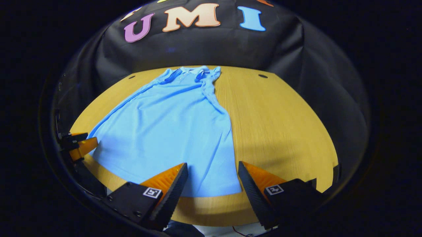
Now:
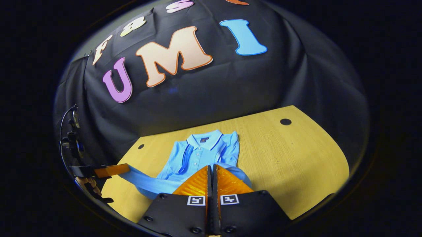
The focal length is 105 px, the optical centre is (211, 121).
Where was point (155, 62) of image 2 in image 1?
[177, 18]
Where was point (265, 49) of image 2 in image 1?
[263, 29]
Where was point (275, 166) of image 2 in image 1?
[244, 88]
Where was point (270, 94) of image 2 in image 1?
[256, 58]
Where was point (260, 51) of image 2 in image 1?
[259, 29]
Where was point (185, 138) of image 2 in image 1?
[176, 68]
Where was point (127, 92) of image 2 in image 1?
[141, 35]
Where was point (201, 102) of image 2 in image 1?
[199, 48]
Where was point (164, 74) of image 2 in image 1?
[179, 25]
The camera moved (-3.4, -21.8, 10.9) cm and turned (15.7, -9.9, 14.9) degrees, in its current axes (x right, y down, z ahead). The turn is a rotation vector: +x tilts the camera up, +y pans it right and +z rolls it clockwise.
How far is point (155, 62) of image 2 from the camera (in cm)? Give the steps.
In image 1: (177, 18)
Lens distortion: too large to triangulate
Depth by eye ≈ 38.8 cm
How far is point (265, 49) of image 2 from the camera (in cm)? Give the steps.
In image 1: (263, 29)
Lens distortion: too large to triangulate
Depth by eye ≈ 35.4 cm
